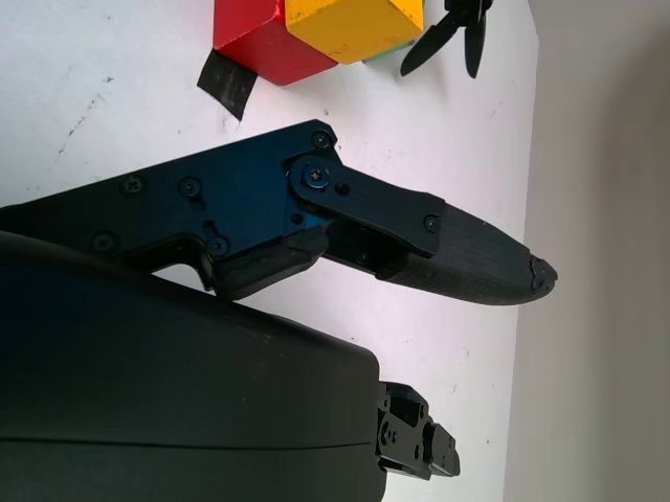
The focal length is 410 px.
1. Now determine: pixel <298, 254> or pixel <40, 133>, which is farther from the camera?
pixel <40, 133>
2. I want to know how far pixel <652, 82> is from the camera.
88.3 centimetres
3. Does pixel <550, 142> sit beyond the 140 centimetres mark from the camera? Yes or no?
no
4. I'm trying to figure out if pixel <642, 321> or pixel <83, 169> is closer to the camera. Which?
pixel <83, 169>
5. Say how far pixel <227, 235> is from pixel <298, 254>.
1.6 centimetres
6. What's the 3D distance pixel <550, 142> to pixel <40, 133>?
98.5 centimetres
